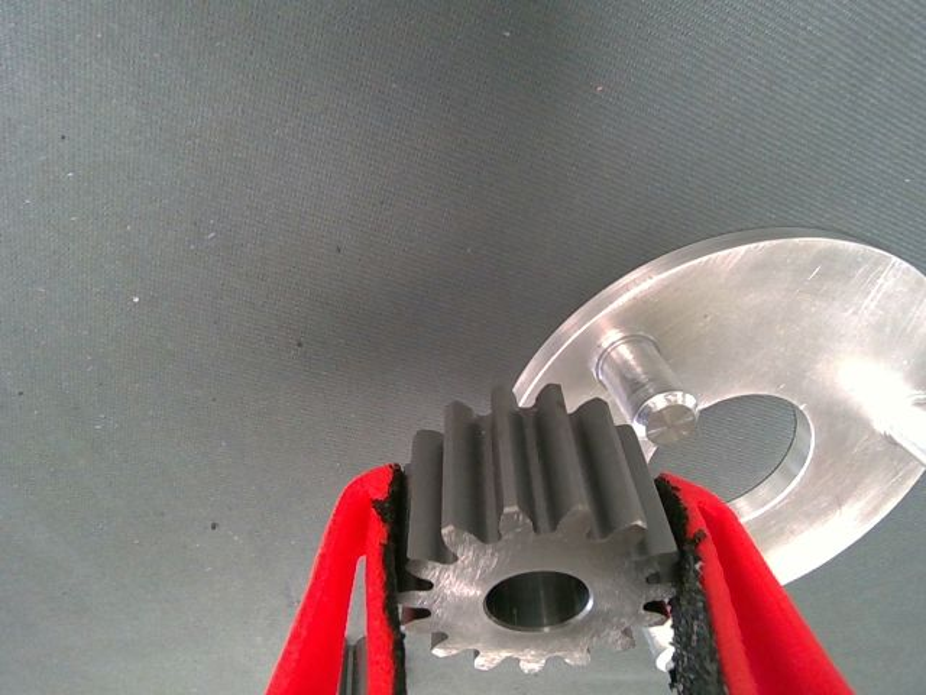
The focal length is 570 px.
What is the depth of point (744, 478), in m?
0.172
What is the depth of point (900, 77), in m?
0.120
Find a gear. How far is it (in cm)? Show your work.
Pixel: (541, 550)
Endpoints: (408, 521), (671, 536)
Apparent size = √((671 - 408)² + (536 - 521)²) = 263 px
True size ≈ 3.7 cm
Distance = focal length · true size / apparent size = 570 · 3.7 / 263 = 8.0 cm
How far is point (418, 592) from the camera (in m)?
0.080
